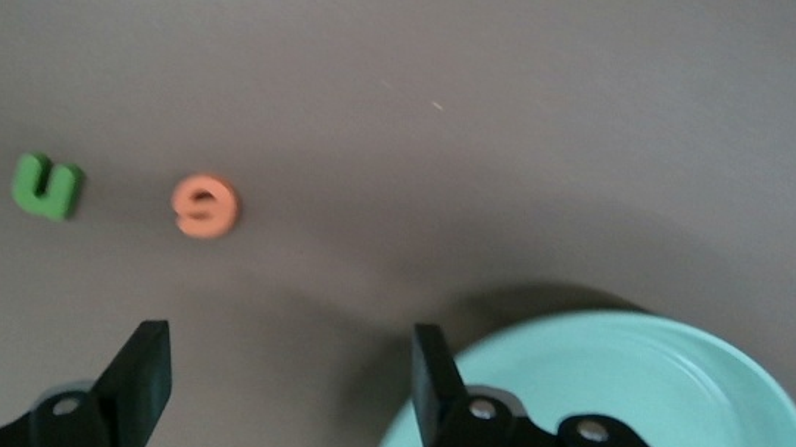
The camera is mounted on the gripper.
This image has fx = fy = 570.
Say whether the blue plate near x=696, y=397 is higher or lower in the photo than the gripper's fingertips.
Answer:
Lower.
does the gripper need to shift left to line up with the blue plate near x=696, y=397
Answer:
No.
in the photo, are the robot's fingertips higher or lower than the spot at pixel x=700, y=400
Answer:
Higher.
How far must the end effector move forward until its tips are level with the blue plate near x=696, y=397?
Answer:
About 79 millimeters.
